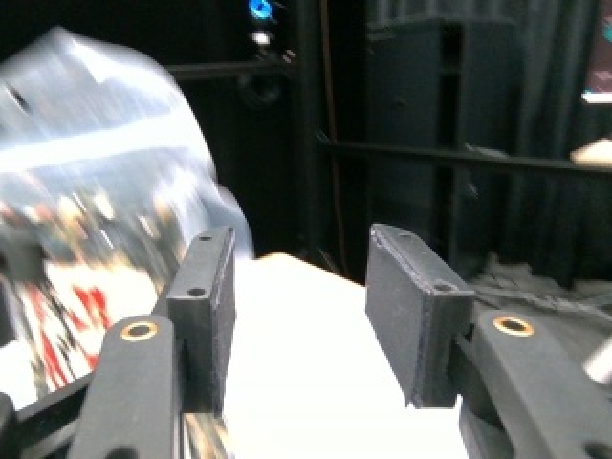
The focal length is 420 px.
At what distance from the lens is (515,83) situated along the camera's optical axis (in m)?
1.947

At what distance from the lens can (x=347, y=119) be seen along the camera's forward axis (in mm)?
1647

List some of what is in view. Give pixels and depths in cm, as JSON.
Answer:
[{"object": "bag", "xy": [81, 192], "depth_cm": 15.4}]

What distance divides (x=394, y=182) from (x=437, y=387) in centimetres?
169.4

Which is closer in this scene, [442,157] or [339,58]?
[442,157]

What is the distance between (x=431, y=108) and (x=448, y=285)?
160.7cm

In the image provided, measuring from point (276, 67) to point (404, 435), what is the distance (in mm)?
1327

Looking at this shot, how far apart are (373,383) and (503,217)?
193.5 centimetres

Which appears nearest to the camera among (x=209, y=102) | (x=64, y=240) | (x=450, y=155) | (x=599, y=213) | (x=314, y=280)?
(x=64, y=240)

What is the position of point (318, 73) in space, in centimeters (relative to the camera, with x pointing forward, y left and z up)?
(151.2, -4.2, 56.4)

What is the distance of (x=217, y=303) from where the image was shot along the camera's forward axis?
0.255 ft

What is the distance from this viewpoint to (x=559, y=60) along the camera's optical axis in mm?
1848

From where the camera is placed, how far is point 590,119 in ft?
6.126

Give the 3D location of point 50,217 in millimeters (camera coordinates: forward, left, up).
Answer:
(158, 103, 5)

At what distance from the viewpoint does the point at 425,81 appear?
1552 millimetres

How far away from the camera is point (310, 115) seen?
153.5 centimetres

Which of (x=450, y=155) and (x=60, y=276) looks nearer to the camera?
(x=60, y=276)

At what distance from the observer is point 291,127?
1.657 m
